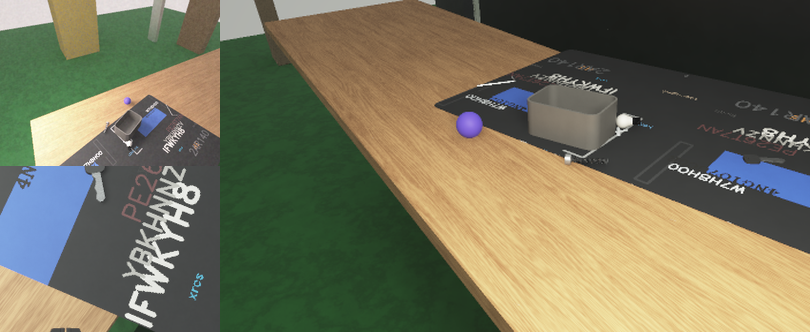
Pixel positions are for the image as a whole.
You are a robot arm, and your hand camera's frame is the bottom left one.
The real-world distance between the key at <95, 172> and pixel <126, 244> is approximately 0.078 meters.
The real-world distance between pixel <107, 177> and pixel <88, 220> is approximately 0.049 meters.
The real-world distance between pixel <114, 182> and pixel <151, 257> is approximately 0.082 meters.
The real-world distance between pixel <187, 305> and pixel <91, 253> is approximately 0.102 meters.
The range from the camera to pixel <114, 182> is 0.231 meters.
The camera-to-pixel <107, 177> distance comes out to 0.231 meters.
